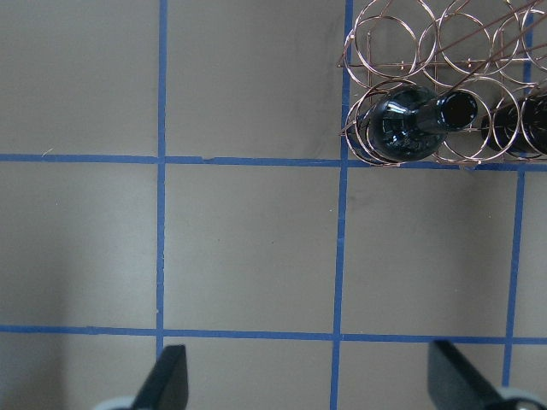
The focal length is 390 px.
Query: Report the horizontal and vertical correction that brings the gripper in line with the wine bottle seen at (534, 102). (Unit: millimetres)
Result: Right 251 millimeters; up 140 millimeters
Query: If the end effector travels 100 millimeters straight along where it's pointed, does it stop short of the wine bottle seen at (534, 102)? Return a boolean.
Result: True
